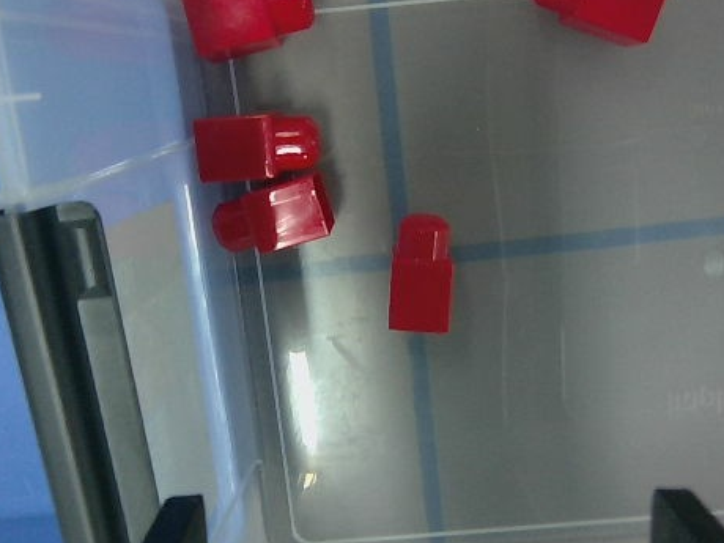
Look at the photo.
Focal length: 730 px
The front-to-back separation from the surface at (68, 383) back to the surface at (620, 498) is 20 centimetres.
The distance separating the surface at (587, 166) and the surface at (243, 354) is roughly 21 centimetres.
Of the surface at (480, 233) and the surface at (82, 408), the one in front from the camera's view is the surface at (82, 408).
